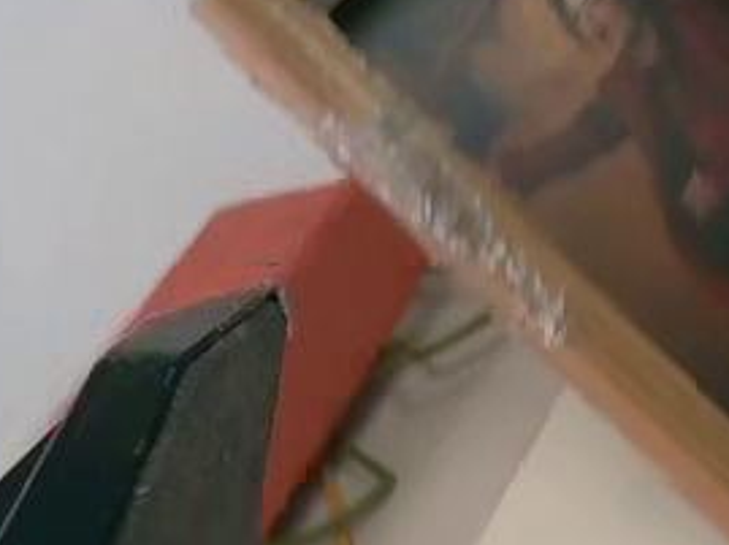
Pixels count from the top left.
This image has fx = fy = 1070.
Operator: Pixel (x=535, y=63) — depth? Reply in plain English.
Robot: The depth of pixel (x=535, y=63) is 7.7 inches.
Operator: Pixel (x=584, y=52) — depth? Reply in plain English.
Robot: The depth of pixel (x=584, y=52) is 7.7 inches.
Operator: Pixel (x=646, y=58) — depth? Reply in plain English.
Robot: The depth of pixel (x=646, y=58) is 7.7 inches.
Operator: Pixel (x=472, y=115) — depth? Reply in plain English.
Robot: The depth of pixel (x=472, y=115) is 7.7 inches.
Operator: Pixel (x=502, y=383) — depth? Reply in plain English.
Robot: The depth of pixel (x=502, y=383) is 14.0 inches.
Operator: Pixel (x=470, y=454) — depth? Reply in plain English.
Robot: The depth of pixel (x=470, y=454) is 13.3 inches.
